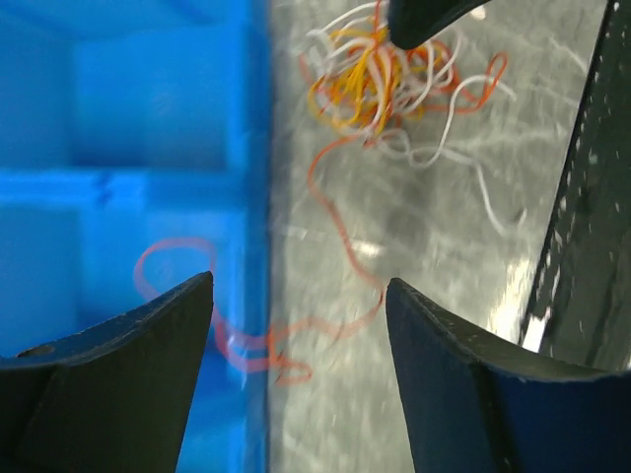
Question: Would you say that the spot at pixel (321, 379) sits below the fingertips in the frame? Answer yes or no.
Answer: Yes

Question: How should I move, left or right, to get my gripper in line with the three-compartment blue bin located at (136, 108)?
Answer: left

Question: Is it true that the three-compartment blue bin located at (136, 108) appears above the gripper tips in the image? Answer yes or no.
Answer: Yes

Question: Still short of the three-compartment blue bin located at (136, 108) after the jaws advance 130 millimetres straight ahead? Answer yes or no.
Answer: Yes

